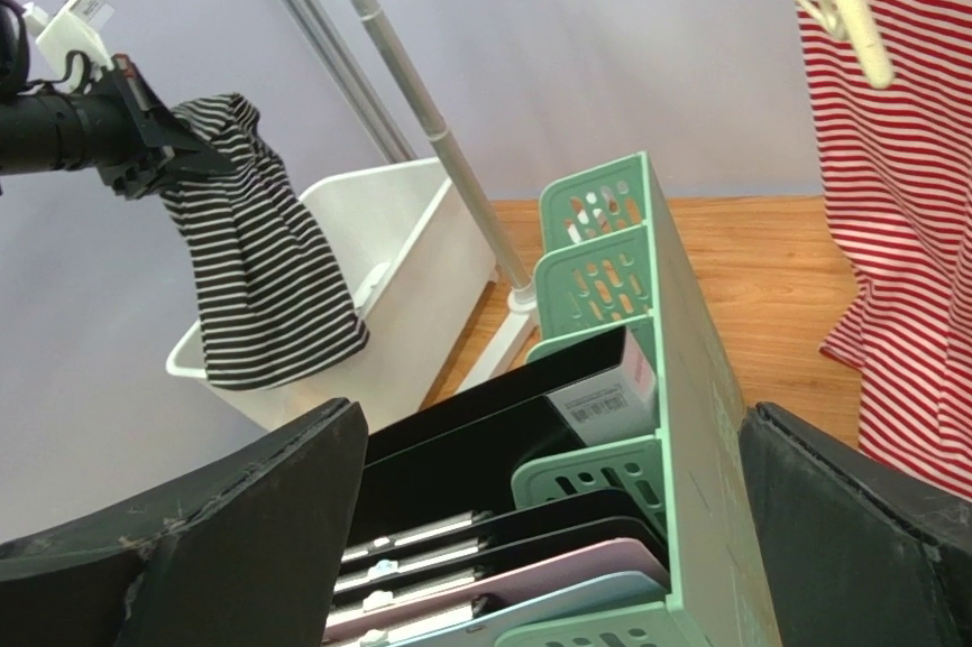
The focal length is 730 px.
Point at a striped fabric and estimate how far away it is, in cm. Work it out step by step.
Location: (282, 327)
Endpoints: (202, 98), (295, 379)
Size in pixels = √((295 − 202)² + (379 − 98)²) = 296 px
Real size ≈ 27.6 cm
Depth = focal length × real size ÷ size in pixels = 730 × 27.6 ÷ 296 = 68.1 cm
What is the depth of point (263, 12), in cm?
94.1
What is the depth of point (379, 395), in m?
0.76
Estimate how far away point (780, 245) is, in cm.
78.7
